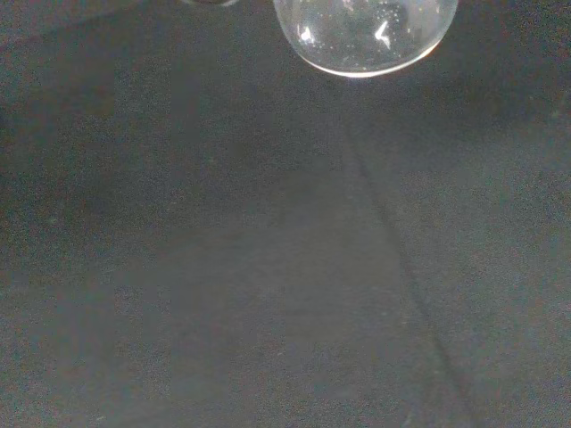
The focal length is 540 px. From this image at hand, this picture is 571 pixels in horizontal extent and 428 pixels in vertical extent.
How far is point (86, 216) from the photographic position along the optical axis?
0.345m

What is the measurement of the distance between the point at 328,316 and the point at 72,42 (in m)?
0.333

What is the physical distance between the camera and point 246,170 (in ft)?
1.139

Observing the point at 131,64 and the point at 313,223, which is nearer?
the point at 313,223

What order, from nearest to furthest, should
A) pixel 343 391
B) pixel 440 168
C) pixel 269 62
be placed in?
1. pixel 343 391
2. pixel 440 168
3. pixel 269 62

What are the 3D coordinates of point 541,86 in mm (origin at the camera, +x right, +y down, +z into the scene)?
(162, -82, 351)

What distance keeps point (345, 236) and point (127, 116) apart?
19.1cm

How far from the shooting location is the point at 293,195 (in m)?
0.330

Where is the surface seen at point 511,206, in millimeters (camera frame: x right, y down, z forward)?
(123, -5, 303)

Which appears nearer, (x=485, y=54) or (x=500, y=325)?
(x=500, y=325)

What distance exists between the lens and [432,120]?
34.8 centimetres

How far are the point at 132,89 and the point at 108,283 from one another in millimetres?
166

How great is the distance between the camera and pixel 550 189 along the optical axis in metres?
0.305

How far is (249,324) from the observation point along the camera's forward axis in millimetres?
285

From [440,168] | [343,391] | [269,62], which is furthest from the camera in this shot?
[269,62]

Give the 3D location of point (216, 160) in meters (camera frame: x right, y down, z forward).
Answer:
(-0.047, -0.035, 0.356)

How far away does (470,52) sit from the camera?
380 millimetres

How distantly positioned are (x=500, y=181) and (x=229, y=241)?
0.523 ft

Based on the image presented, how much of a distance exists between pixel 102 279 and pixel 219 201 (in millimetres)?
82

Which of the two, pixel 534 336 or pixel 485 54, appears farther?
pixel 485 54

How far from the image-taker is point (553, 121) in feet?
1.092

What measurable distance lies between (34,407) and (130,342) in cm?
5.5

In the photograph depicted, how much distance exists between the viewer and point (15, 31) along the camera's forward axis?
1.545ft
